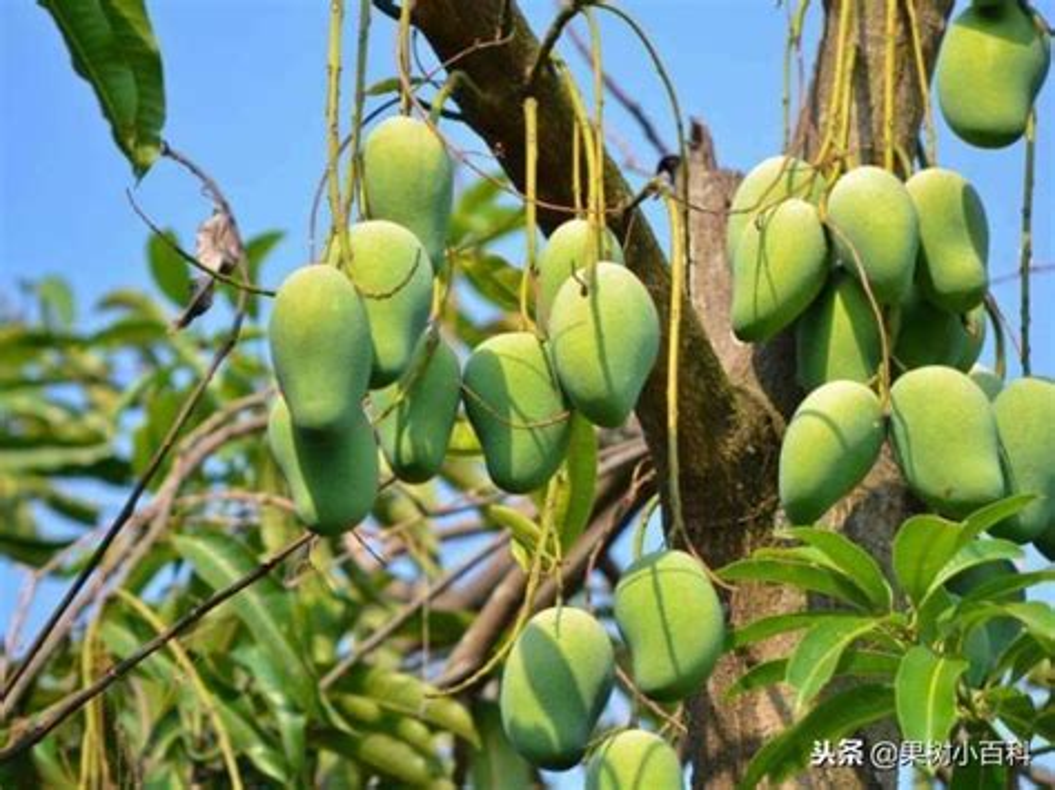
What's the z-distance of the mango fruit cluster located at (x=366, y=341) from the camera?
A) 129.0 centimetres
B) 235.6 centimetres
B)
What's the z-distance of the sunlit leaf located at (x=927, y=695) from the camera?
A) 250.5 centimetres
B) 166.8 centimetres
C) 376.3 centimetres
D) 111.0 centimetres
A)
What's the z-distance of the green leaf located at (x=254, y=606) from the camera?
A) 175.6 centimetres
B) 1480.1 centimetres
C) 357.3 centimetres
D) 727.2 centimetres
C)
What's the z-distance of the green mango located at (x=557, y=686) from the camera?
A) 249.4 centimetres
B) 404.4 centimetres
A)
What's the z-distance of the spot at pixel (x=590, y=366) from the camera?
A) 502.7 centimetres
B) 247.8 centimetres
B)
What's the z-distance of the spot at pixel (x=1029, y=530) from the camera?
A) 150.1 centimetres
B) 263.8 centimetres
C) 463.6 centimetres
B)
